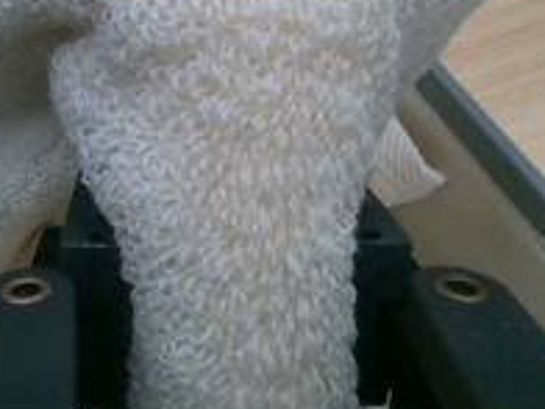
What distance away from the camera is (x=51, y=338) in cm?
6.3

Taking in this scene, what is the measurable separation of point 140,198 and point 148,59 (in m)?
0.018

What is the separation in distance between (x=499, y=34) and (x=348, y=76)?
282mm

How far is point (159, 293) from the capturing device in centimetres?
7.6

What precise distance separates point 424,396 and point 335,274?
0.017 metres

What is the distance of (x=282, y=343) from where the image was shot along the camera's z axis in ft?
0.244

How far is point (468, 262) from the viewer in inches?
8.52

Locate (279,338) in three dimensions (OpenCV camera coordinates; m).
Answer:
(0.000, 0.016, 0.074)

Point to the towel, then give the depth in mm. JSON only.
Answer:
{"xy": [226, 104], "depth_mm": 75}

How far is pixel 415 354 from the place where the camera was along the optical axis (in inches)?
3.00

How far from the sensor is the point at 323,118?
7.5 centimetres

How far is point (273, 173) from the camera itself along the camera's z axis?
2.94 inches

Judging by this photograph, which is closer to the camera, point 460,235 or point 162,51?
point 162,51

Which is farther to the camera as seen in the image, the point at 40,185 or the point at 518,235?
the point at 518,235

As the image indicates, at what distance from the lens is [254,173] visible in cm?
7.5

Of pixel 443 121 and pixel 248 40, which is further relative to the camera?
pixel 443 121

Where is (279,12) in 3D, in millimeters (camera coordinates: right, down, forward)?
(1, -24, 75)
